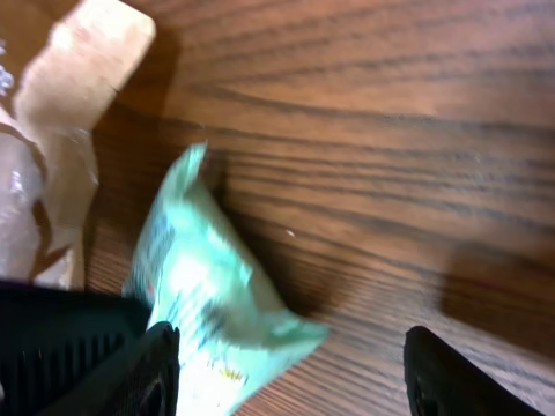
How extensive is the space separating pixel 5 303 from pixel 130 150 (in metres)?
0.08

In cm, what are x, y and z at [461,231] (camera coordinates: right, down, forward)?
(5.0, 0.6, 9.7)

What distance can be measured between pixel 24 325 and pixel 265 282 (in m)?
0.07

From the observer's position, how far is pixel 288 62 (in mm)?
119

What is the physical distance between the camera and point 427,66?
95 millimetres

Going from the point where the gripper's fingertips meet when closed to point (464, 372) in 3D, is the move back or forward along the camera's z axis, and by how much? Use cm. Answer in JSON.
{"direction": "back", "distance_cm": 2.9}

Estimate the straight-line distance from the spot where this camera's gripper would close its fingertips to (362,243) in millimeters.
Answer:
37

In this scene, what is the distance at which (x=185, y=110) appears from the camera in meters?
0.15

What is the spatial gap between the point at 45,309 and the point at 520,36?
160 mm

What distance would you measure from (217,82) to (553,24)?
0.335 feet

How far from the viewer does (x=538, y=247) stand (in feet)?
0.29

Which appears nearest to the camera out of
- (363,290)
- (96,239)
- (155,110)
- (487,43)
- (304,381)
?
(487,43)

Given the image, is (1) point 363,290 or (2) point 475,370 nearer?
(2) point 475,370

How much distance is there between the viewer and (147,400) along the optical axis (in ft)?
0.27

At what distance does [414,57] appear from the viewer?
0.317ft

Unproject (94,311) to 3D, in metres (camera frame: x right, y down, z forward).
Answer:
(-0.067, 0.038, 0.142)

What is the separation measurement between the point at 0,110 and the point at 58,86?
48 mm

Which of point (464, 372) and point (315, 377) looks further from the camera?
point (315, 377)

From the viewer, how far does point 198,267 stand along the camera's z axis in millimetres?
127

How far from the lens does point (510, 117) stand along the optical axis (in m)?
0.09

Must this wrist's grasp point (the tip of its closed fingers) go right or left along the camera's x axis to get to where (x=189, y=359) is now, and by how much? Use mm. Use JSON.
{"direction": "left", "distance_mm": 36}

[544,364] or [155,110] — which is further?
[155,110]

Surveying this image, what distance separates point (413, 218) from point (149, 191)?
11.8cm

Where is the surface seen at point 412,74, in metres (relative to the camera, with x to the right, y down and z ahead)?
(0.036, -0.036, 0.098)

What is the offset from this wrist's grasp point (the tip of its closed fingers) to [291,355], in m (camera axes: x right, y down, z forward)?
(-0.002, 0.014, 0.027)

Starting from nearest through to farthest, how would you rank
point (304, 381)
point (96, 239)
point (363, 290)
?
point (363, 290)
point (304, 381)
point (96, 239)

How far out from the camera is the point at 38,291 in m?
0.14
